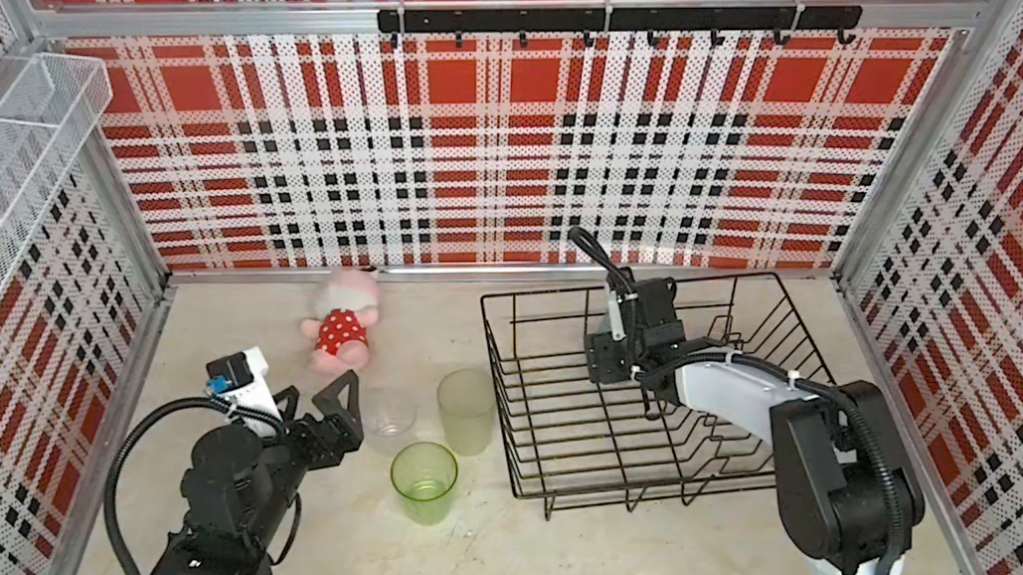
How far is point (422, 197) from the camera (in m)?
1.18
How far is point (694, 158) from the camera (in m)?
1.13
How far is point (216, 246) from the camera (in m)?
1.25
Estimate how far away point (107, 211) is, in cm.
111.5
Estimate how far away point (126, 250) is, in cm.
117.9
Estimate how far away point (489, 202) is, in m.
1.20
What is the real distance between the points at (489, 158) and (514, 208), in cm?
11.1
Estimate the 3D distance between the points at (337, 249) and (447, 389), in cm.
43.4
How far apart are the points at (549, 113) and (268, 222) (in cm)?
49.2
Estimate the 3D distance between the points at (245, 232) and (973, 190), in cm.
108.0
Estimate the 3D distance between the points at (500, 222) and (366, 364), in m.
0.35
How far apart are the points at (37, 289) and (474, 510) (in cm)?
64.1
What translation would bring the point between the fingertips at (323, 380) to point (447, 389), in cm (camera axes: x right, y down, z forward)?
13.0, 2.0, 16.3
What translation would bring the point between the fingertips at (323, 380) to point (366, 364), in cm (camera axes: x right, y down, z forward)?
0.4, -0.9, 29.2
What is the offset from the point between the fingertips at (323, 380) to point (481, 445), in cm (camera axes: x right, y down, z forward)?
17.5, 10.1, 21.9
